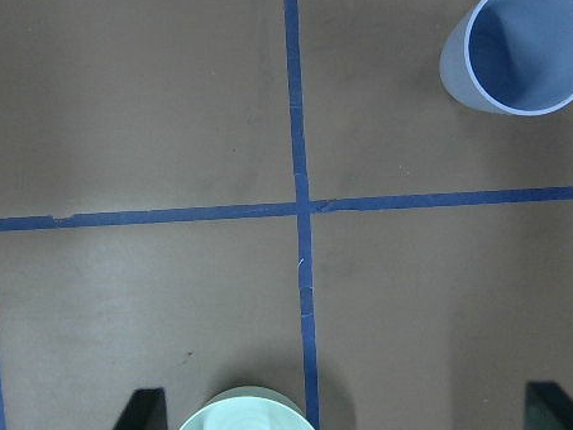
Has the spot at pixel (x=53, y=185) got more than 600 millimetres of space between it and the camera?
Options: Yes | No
No
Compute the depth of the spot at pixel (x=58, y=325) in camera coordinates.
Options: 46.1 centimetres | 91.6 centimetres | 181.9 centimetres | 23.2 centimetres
46.1 centimetres
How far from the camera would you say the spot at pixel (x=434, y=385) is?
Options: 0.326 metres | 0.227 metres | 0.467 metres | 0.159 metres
0.467 metres
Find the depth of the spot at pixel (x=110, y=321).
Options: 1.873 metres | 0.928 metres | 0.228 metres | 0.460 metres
0.460 metres
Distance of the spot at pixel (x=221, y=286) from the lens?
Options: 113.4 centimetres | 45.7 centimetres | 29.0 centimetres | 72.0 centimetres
45.7 centimetres
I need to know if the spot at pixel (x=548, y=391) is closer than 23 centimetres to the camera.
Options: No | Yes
Yes
